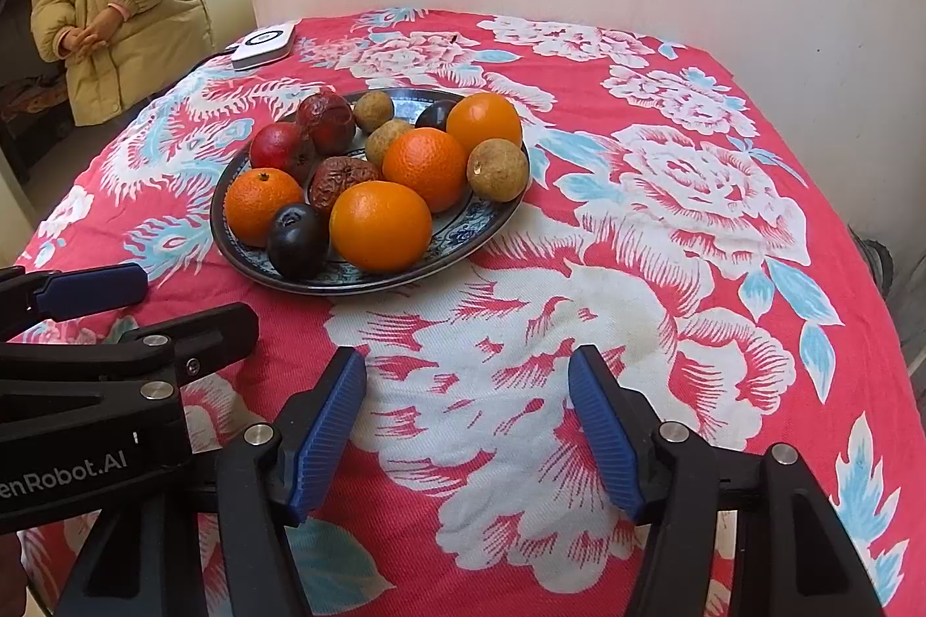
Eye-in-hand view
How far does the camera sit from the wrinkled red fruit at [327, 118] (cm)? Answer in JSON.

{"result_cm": 18.1}

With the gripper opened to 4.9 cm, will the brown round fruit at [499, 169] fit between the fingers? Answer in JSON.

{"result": true}

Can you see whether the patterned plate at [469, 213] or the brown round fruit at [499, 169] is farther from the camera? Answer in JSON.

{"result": "patterned plate"}

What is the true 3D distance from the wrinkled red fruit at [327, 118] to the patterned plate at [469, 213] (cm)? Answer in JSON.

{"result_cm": 8.6}

